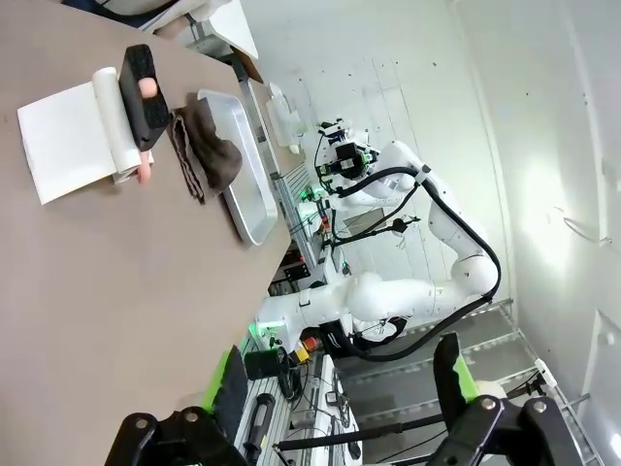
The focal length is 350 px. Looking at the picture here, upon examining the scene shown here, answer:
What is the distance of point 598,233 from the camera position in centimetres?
180.5

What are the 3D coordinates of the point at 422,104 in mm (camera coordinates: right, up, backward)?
(1132, 1585, -3439)

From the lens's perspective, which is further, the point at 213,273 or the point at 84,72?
the point at 213,273

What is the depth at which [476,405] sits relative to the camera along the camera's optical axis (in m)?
0.091

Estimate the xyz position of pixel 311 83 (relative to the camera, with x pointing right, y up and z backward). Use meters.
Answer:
(-0.061, 1.866, -3.582)

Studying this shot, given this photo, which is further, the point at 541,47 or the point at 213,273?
the point at 541,47

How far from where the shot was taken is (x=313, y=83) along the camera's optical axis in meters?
3.580

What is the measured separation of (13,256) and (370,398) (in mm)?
3617

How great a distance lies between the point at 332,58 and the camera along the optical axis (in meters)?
3.459

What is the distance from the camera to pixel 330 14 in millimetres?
3283

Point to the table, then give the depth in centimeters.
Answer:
(98, 292), 31.5 centimeters

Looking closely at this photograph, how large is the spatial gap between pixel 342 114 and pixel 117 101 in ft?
12.009

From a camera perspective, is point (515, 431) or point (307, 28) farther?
point (307, 28)

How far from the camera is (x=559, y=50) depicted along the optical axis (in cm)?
159.5

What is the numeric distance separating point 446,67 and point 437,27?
47.7cm

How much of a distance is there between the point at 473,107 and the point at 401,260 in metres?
1.900

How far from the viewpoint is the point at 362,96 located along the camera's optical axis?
354.6 cm

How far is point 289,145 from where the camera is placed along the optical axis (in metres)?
2.240
